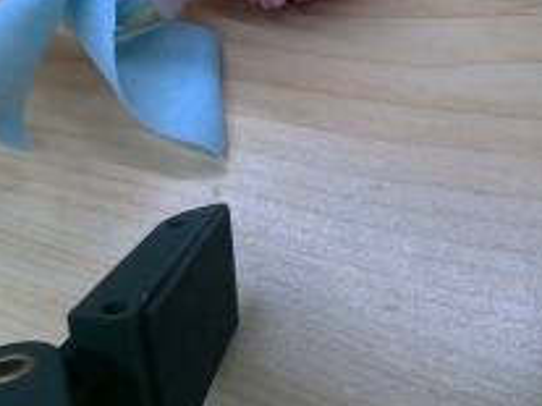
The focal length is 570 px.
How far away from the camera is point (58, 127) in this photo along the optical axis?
137mm

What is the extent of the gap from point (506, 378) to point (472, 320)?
0.012 metres

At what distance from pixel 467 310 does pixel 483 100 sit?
5.0 cm

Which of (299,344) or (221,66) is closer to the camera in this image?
(299,344)

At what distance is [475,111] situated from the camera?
122 millimetres

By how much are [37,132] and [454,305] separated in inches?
3.83

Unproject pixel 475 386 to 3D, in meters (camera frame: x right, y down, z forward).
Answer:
(0.035, 0.032, 0.093)

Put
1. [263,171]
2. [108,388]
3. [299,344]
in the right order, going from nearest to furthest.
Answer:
[108,388] → [299,344] → [263,171]

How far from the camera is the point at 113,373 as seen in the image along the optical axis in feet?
0.217

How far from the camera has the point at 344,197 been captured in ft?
0.381

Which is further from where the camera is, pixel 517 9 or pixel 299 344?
pixel 517 9

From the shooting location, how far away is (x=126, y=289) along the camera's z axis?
0.070 m

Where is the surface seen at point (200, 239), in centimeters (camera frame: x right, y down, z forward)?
(-0.9, 0.5, 8.2)

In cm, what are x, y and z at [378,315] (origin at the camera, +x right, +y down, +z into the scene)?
(2.0, 2.1, 10.2)

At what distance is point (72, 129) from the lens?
0.446 feet

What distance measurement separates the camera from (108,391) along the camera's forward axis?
0.220ft

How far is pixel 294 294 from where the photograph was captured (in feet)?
0.352

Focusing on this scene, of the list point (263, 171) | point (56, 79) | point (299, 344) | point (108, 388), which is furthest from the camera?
point (56, 79)

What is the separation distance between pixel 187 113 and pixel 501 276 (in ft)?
0.236

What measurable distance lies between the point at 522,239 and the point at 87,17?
94 mm

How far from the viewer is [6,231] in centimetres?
12.4

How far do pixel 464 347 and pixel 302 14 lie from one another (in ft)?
0.298

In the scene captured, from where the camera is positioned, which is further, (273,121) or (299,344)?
(273,121)
